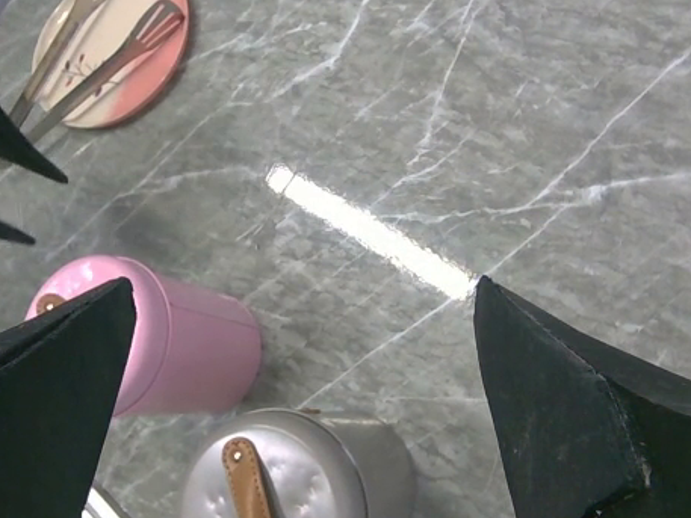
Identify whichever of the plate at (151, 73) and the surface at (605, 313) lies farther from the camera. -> plate at (151, 73)
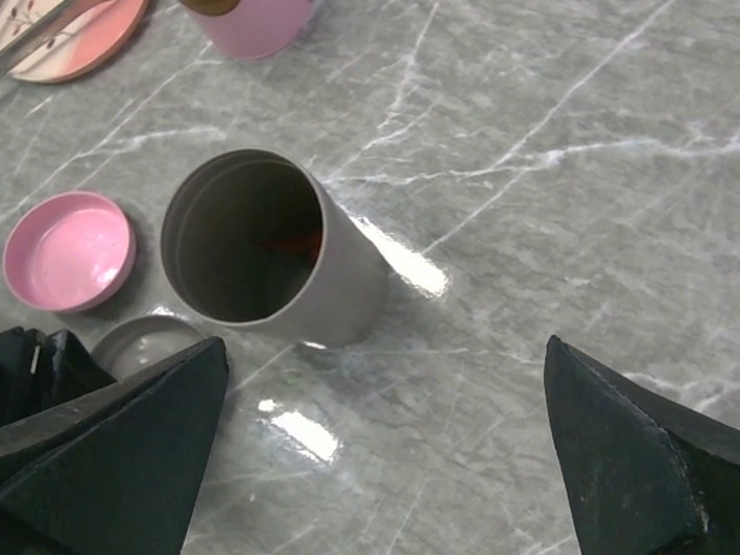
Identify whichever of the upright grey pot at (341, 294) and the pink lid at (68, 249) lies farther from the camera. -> pink lid
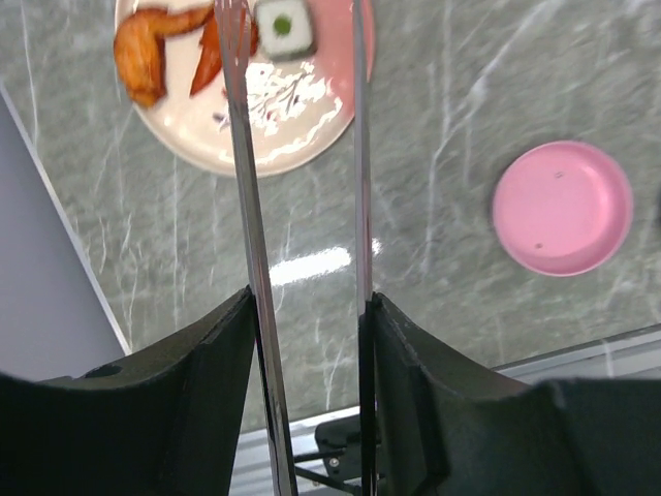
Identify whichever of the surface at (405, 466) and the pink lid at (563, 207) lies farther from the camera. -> pink lid at (563, 207)
